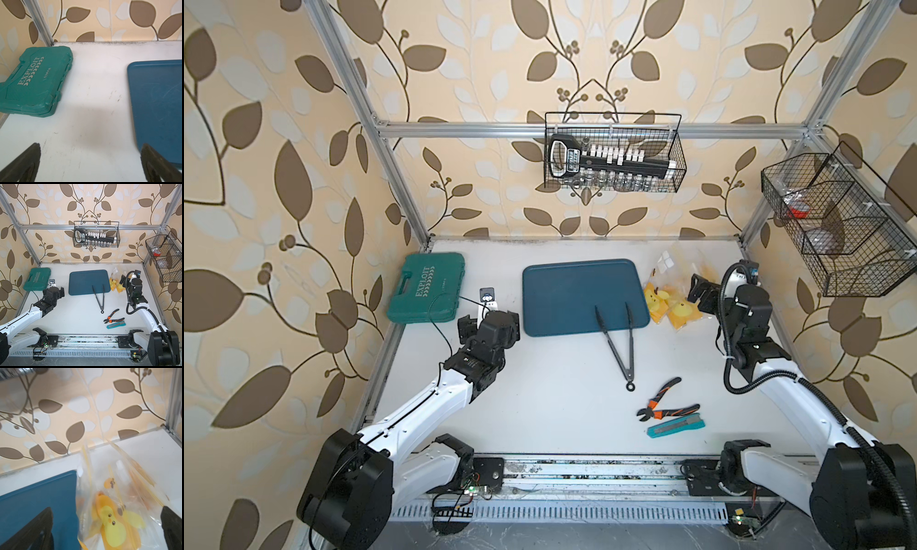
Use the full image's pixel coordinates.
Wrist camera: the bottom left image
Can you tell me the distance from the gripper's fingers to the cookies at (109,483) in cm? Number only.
27
